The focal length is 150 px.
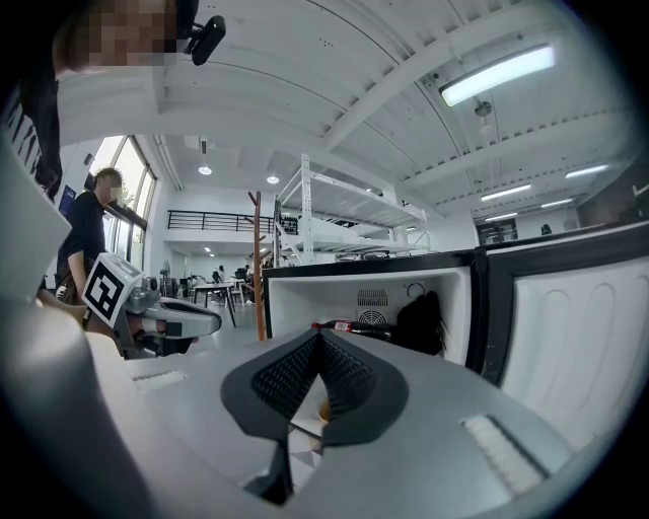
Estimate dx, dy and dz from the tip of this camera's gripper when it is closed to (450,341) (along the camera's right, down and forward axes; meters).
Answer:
(0.224, 0.094, 0.090)

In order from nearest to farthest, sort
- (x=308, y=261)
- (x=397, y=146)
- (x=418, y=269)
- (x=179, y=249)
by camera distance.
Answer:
(x=418, y=269) < (x=308, y=261) < (x=397, y=146) < (x=179, y=249)

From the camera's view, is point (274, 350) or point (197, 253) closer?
point (274, 350)

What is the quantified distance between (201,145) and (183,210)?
10.128 feet

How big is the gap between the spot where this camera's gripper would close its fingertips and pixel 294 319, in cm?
32.0

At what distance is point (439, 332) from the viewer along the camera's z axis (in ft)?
0.861

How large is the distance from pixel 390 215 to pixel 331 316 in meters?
1.700

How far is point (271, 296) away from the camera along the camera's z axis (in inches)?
13.58

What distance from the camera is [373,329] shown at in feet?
1.184

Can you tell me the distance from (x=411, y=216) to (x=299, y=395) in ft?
7.190

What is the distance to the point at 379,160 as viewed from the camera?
7.261 feet

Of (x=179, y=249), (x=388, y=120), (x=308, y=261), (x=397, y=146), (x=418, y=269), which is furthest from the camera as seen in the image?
(x=179, y=249)

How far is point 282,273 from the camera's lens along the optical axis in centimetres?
32.8

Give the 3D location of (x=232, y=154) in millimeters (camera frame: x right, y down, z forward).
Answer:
(-2686, -2988, 3683)

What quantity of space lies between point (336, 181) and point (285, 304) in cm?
96.4

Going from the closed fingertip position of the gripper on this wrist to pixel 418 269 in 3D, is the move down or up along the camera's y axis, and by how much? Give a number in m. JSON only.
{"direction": "up", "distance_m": 0.033}

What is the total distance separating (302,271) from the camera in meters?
0.299

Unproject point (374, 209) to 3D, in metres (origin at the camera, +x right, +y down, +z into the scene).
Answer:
(0.567, -0.506, 1.605)

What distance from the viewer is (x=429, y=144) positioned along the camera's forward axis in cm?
169.7

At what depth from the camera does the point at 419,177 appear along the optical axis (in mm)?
2565

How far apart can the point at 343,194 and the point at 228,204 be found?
248.53 inches

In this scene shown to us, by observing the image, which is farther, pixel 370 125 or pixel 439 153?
pixel 439 153

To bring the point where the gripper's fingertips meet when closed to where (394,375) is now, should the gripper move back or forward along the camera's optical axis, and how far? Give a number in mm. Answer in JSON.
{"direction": "back", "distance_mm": 59}

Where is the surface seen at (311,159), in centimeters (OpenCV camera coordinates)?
(-15.1, -126.6, 183.8)

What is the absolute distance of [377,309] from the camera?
412 millimetres

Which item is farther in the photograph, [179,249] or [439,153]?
[179,249]

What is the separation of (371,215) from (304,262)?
4.313 feet
